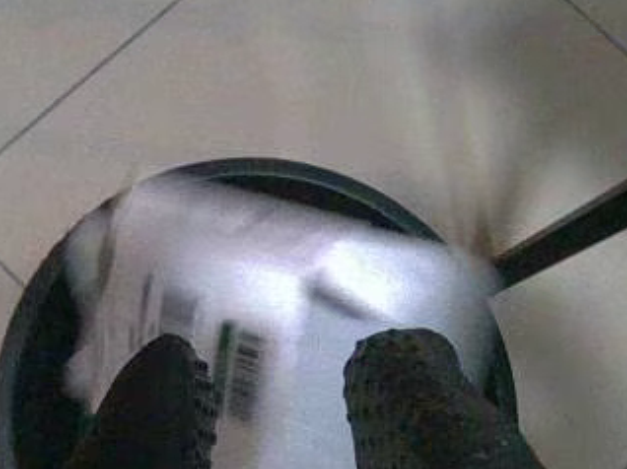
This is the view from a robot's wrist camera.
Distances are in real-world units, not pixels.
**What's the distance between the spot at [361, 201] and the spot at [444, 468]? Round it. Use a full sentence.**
The distance of the spot at [361, 201] from the spot at [444, 468] is about 37 cm.

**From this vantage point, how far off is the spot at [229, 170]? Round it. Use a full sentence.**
From where the picture was taken, the spot at [229, 170] is about 42 cm away.

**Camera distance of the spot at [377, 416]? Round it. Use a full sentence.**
The spot at [377, 416] lies at roughly 9 cm from the camera.

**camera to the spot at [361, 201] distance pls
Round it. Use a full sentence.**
The camera sees the spot at [361, 201] at a depth of 43 cm.

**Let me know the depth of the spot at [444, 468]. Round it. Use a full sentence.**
Relative to the camera, the spot at [444, 468] sits at a depth of 7 cm.

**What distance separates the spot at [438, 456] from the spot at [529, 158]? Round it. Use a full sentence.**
The Euclidean distance from the spot at [438, 456] to the spot at [529, 158] measures 69 cm.

